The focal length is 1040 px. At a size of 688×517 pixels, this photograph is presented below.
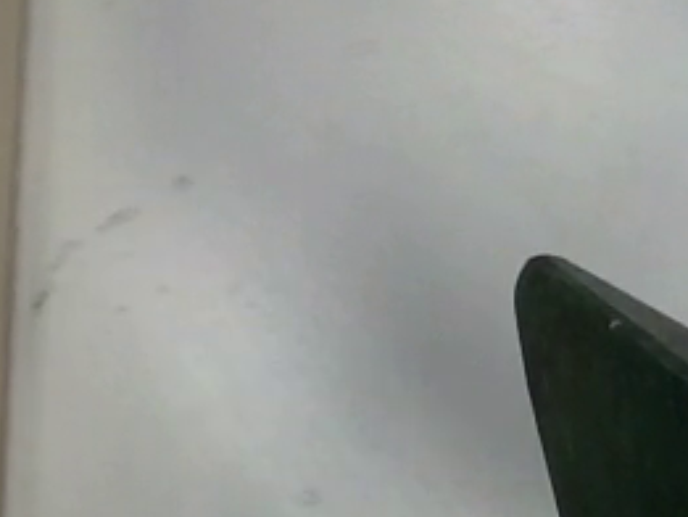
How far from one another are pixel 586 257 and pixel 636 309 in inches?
5.56

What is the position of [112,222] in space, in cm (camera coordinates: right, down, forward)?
(-6.7, -1.0, 29.7)

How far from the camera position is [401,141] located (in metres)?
0.279

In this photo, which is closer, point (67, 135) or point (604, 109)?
point (604, 109)

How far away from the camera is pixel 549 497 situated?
0.263m

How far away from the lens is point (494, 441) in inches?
10.51

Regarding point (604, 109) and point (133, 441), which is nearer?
point (604, 109)

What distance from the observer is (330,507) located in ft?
0.902

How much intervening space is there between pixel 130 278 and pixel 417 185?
86 millimetres

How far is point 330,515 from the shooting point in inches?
10.81

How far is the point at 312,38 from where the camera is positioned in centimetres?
28.8

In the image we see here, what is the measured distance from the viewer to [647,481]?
0.361 feet

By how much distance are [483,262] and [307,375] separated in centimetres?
5.5

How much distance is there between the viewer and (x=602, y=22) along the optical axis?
27.0 centimetres

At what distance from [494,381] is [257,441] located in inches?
2.54

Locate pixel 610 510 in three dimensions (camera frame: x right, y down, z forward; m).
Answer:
(0.029, 0.028, 0.121)

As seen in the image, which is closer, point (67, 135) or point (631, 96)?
point (631, 96)

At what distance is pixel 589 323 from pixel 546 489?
0.146 metres

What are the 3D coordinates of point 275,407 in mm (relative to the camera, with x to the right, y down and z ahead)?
(-19, 39, 281)

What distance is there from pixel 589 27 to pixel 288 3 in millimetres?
82

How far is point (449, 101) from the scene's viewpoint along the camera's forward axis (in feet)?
0.910
